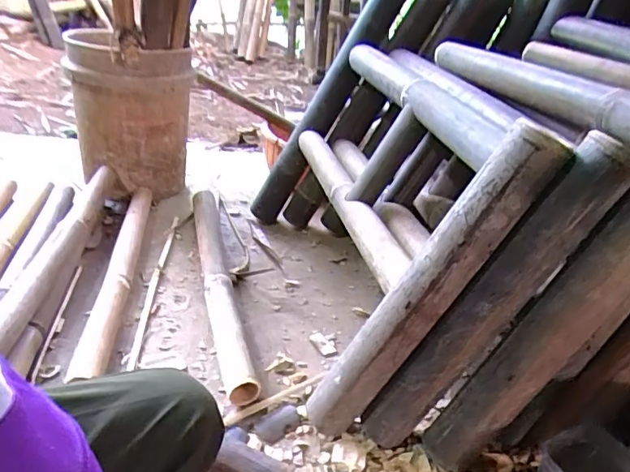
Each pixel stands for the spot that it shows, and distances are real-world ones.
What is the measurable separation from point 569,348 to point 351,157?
2.046ft

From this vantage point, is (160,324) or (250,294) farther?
(250,294)

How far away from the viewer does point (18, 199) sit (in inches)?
47.78

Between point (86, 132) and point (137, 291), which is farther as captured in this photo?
point (86, 132)

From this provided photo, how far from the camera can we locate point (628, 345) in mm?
687

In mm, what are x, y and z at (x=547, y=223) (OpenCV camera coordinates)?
(267, -14, 605)

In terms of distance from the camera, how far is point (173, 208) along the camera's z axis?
1251 mm

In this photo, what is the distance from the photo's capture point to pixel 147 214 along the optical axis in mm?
1236

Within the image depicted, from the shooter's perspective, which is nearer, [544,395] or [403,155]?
[544,395]

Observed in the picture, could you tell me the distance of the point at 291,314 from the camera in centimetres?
99.2

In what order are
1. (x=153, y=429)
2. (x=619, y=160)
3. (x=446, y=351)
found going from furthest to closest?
(x=446, y=351)
(x=619, y=160)
(x=153, y=429)

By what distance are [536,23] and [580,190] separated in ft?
2.01

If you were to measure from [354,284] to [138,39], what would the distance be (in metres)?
0.65

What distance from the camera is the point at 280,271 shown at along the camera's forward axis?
1.07 meters

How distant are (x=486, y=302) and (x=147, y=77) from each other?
85.1 centimetres

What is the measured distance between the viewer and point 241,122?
225.6 cm

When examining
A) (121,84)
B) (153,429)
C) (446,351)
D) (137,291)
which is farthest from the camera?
(121,84)

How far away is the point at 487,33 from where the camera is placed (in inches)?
42.26

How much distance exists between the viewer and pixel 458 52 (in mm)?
887

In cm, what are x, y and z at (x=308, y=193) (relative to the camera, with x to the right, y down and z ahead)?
(-1.6, -9.6, 118.9)

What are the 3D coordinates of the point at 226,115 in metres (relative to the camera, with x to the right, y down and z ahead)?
(-0.385, -0.527, 2.302)

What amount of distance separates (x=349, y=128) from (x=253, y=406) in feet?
2.13

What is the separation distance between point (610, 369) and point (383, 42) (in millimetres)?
750
